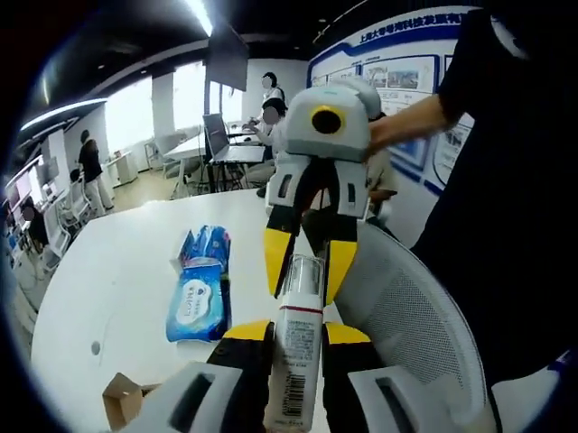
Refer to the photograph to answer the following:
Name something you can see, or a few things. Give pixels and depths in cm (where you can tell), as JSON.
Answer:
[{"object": "white mesh chair", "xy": [411, 320]}, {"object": "white tube", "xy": [299, 347], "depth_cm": 9.1}, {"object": "white table", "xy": [117, 280]}]

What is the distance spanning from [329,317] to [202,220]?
1.660ft

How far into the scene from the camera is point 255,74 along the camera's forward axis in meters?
2.839

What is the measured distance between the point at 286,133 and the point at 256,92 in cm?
414.1

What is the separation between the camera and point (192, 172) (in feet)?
6.925

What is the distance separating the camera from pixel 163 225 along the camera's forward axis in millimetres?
562

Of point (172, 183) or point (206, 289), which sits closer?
point (206, 289)

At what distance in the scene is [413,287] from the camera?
268 millimetres

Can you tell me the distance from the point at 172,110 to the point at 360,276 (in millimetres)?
4427

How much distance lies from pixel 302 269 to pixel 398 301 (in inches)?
9.75

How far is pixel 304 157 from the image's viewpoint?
0.546ft

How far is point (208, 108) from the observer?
2.458 ft

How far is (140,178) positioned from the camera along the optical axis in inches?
111.28

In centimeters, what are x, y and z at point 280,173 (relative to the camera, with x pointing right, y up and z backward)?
(-1.5, 5.3, -16.3)

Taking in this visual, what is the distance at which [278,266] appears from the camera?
0.131 meters

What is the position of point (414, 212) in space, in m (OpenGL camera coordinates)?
(0.991, 0.178, -1.377)

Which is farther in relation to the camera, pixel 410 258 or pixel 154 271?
pixel 154 271
